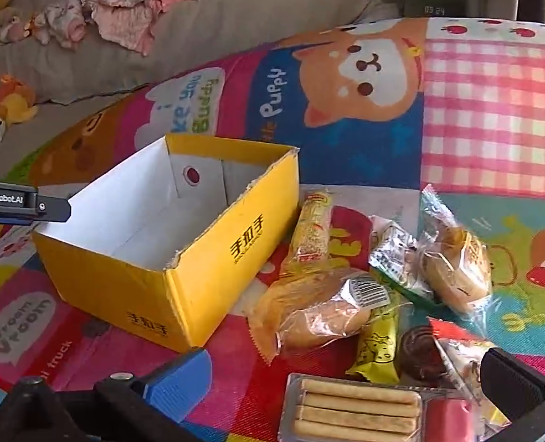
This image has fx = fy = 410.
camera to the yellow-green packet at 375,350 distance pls 24.6 cm
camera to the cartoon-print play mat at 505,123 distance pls 37.8 cm
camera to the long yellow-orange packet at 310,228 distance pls 35.6 cm
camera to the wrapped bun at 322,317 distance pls 25.2 cm
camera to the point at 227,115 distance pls 48.5 cm
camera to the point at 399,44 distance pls 43.8 cm
